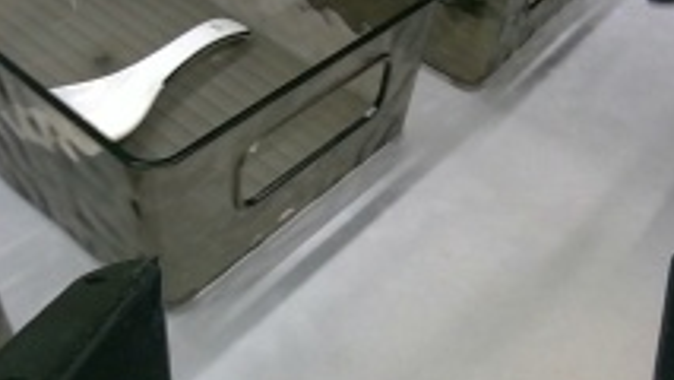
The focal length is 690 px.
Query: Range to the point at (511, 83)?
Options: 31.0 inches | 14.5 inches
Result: 14.5 inches
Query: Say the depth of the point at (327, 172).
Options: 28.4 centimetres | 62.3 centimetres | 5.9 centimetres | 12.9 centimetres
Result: 28.4 centimetres
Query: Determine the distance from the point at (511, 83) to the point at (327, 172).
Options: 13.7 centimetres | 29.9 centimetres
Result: 13.7 centimetres
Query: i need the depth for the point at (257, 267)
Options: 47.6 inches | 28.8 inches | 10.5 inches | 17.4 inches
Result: 10.5 inches
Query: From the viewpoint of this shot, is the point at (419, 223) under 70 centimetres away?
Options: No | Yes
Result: Yes
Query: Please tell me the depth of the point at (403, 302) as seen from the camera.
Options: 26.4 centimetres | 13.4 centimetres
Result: 26.4 centimetres
